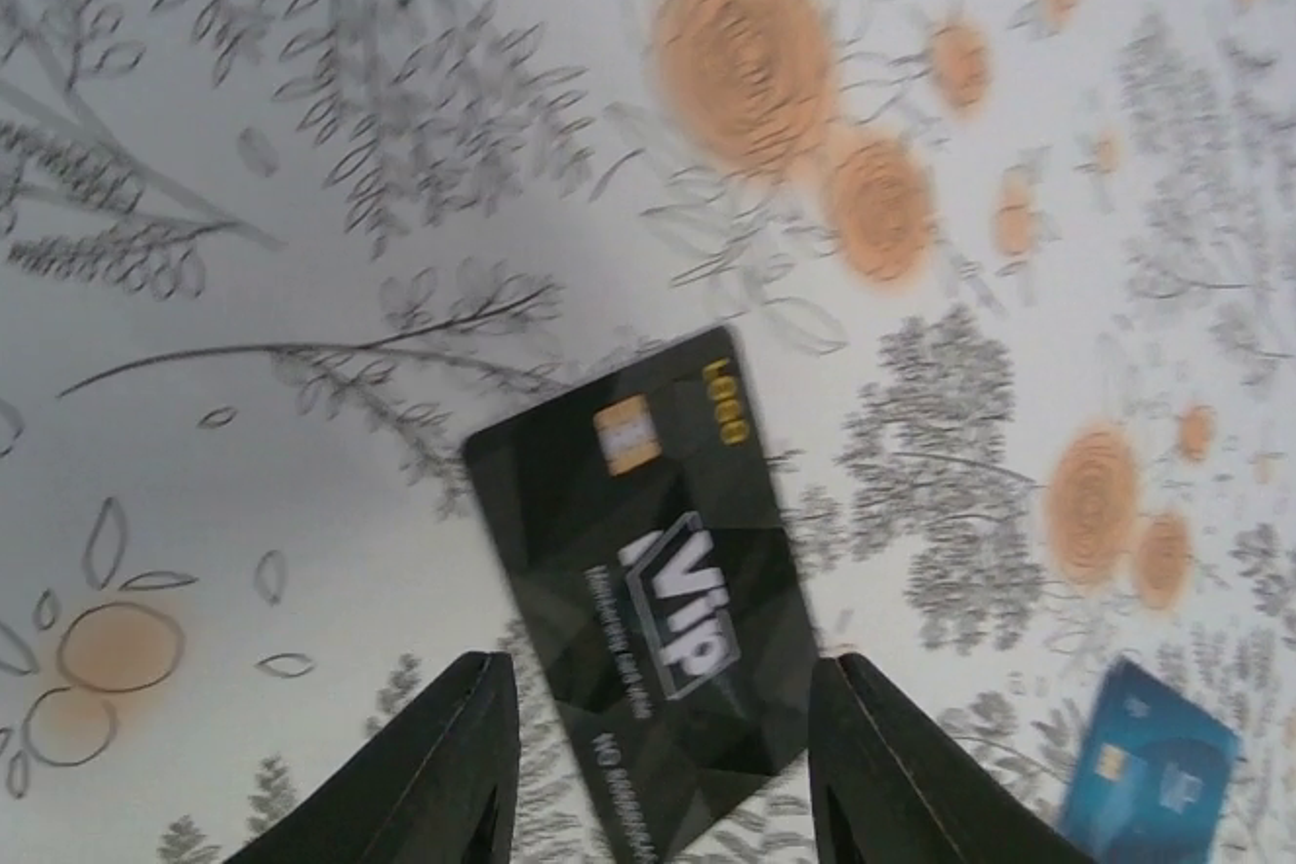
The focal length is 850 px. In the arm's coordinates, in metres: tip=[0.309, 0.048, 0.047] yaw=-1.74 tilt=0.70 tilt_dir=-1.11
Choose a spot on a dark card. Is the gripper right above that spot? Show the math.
Dark card: at (621, 474)
Spot straight below the gripper: (517, 608)
Offset right in the picture ≈ 0.019 m
Offset up in the picture ≈ 0.018 m
Picture right, in the arm's axes = (cos(yaw), sin(yaw)) = (cos(-1.74), sin(-1.74)) = (-0.168, -0.986)
Picture up, in the arm's axes = (-sin(yaw), cos(yaw)) = (0.986, -0.168)
Move = offset right × picture right + offset up × picture up = 0.019 × (-0.168, -0.986) + 0.018 × (0.986, -0.168) = (0.015, -0.022) m
Goal = tip + move = (0.309, 0.048) + (0.015, -0.022) = (0.324, 0.026) m
Distance to move = √(0.015² + (-0.022)²) = 0.027 m
Lined up (within 0.02 m)? 0.027 ≥ 0.02, so no
